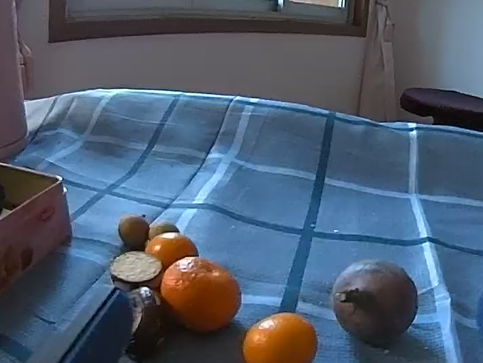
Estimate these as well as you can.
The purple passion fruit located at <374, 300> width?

I'd say 5.0 centimeters.

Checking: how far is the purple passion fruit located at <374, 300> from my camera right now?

Its depth is about 21.1 centimeters.

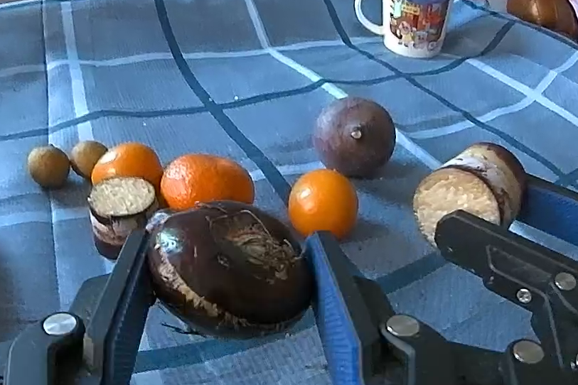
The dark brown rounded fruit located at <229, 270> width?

I'd say 3.9 centimeters.

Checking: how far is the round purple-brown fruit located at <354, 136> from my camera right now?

Its depth is about 23.0 centimeters.

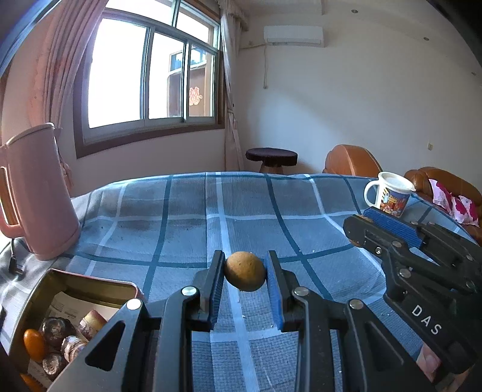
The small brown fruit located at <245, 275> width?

I'd say 2.6 centimeters.

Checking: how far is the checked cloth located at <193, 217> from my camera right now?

Its depth is about 31.1 centimeters.

